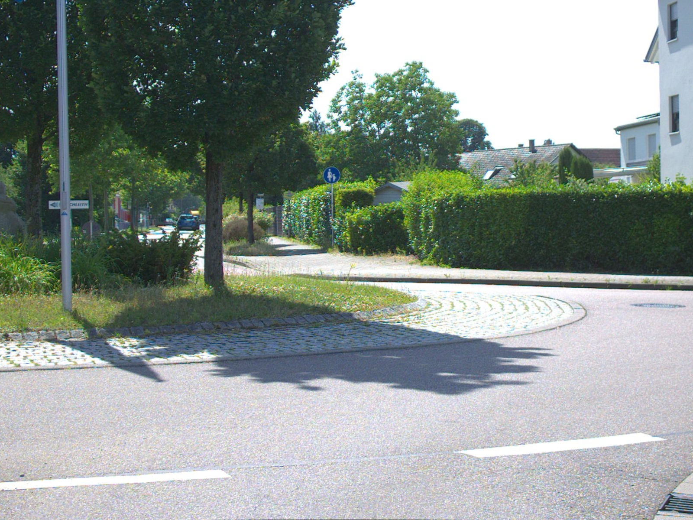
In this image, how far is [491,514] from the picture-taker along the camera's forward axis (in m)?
7.76

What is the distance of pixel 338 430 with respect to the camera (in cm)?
1027

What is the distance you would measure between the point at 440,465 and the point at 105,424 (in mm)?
2693

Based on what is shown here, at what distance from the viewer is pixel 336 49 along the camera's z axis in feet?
61.3

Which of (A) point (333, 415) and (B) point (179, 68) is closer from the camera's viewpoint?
(A) point (333, 415)

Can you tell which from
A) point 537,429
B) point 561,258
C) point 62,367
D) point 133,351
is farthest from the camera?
point 561,258

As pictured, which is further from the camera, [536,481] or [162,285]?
[162,285]

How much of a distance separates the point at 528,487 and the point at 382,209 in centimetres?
4024

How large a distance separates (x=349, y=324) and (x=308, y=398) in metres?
5.73

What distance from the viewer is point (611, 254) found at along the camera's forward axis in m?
35.3

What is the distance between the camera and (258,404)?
11.5 meters

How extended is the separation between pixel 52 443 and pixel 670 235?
26.6m

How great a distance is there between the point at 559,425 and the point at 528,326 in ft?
24.8

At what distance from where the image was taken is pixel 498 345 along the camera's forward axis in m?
16.0

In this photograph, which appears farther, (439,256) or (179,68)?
(439,256)

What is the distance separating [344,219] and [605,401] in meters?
39.8

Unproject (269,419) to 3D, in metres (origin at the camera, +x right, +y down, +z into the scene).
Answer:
(-0.56, 1.15, 10.81)

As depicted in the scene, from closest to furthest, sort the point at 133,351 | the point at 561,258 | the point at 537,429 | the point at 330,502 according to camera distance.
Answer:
the point at 330,502
the point at 537,429
the point at 133,351
the point at 561,258

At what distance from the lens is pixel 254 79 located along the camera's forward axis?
1810 centimetres

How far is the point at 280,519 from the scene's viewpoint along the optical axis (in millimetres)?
7593

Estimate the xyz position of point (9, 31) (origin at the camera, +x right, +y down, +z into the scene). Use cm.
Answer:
(-556, -375, 2444)

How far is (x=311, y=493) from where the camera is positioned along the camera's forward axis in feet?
27.3

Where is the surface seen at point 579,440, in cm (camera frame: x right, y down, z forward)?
(158, 122, 1011)
